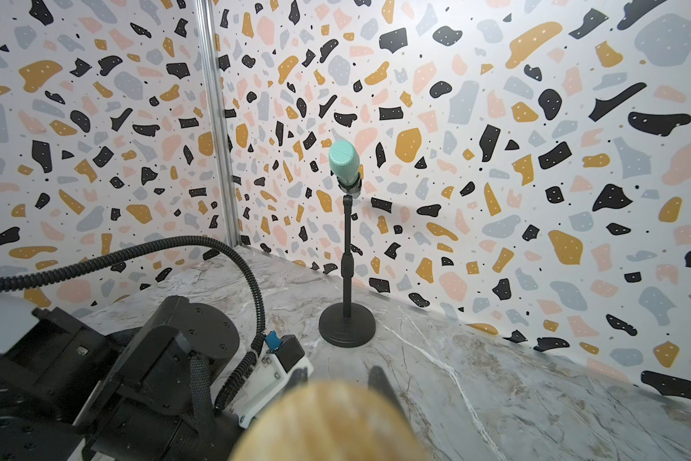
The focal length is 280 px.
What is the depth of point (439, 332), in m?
0.562
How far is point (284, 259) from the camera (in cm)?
87.2
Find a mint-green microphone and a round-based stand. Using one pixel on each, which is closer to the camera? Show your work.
Mint-green microphone: pixel (342, 156), depth ≈ 39.2 cm
Round-based stand: pixel (348, 332), depth ≈ 53.8 cm
Depths: 39.2 < 53.8
Answer: mint-green microphone
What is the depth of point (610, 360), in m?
0.486
